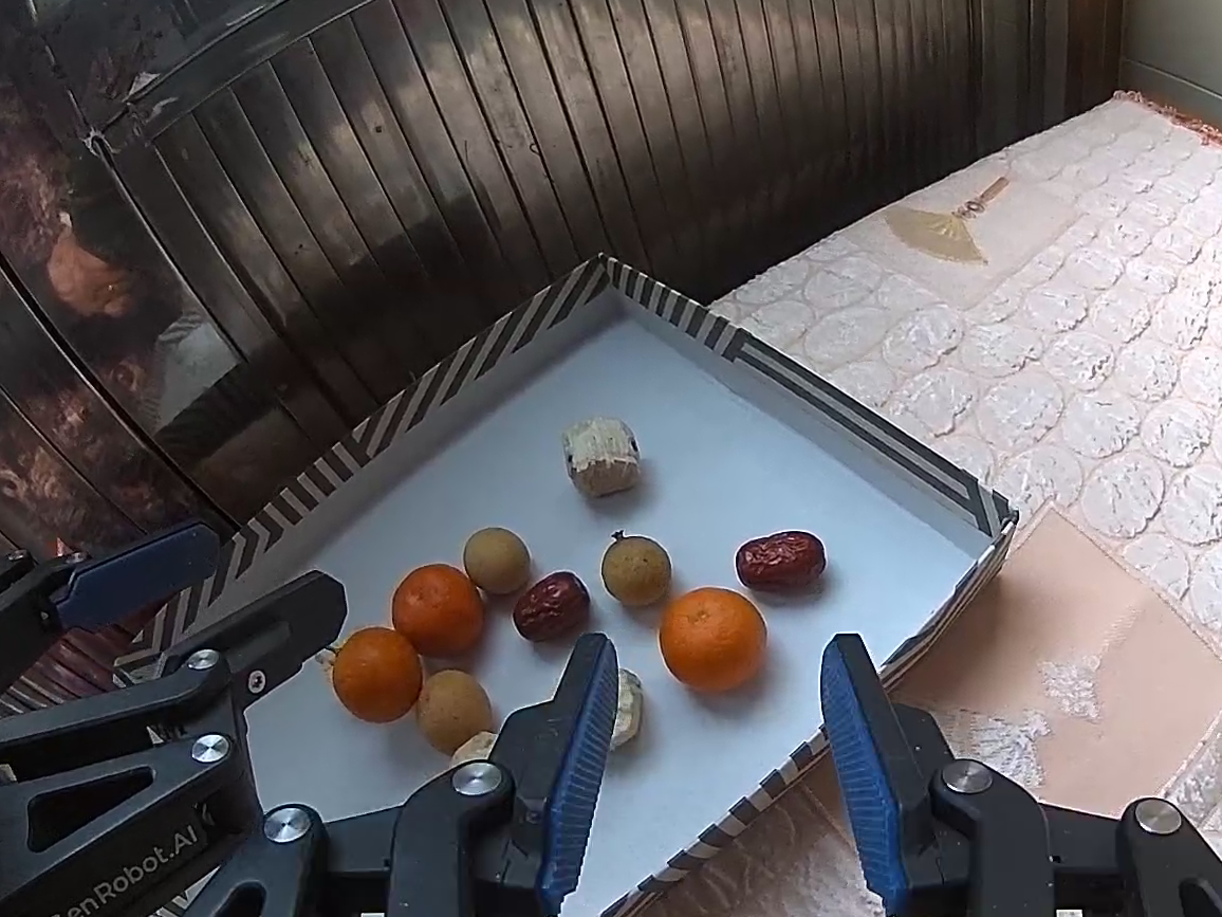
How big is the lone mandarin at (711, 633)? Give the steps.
Real size ≈ 3.3 cm
Opposite edges: (696, 588), (731, 692)
Size in pixels = sqrt((731 - 696)^2 + (692 - 588)^2) = 110 px
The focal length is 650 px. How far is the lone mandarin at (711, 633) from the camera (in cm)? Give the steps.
Distance = focal length * real size / size in pixels = 650 * 3.3 / 110 = 19.5 cm
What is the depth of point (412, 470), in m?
0.285
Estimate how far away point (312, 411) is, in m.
0.317
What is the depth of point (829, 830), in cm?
16.9
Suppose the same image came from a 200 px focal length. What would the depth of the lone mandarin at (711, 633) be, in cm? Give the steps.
Distance = focal length * real size / size in pixels = 200 * 3.3 / 110 = 6.0 cm
